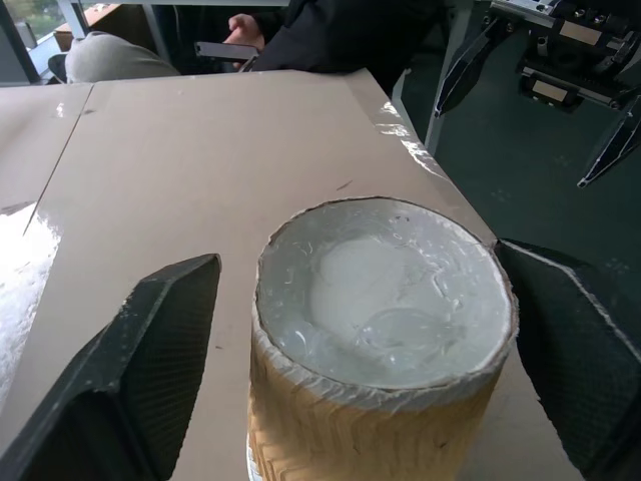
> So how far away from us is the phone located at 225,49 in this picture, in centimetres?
Approx. 87.0 centimetres
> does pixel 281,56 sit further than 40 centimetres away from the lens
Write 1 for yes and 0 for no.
1
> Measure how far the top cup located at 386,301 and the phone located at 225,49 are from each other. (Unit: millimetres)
Approx. 934 millimetres
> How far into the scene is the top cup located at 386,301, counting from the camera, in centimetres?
Approx. 7.8 centimetres
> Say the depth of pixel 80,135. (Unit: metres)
Approx. 0.437 metres
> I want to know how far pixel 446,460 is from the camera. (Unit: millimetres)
Approx. 77 millimetres
